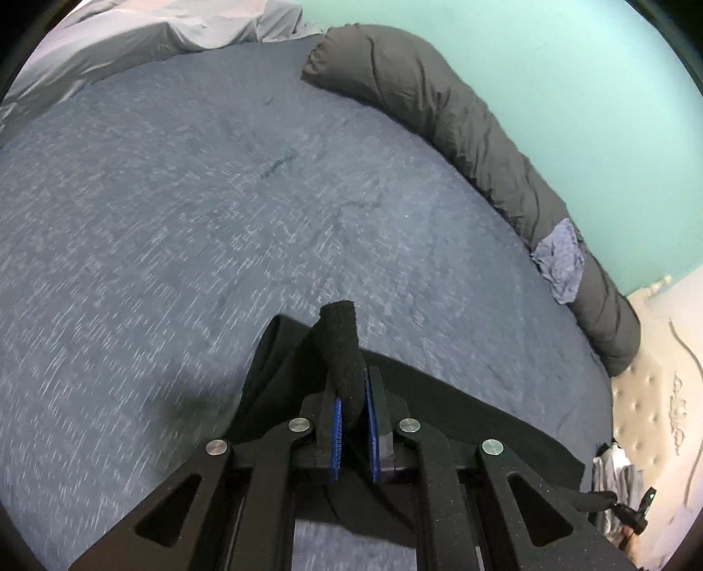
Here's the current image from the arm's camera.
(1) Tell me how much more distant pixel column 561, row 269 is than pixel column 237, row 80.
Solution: 32.5 cm
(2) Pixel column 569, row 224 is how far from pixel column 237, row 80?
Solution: 107.1 cm
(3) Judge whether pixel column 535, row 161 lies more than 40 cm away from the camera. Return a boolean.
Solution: True
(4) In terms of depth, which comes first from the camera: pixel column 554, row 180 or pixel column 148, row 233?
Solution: Pixel column 148, row 233
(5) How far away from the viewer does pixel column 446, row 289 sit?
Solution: 40.1 cm
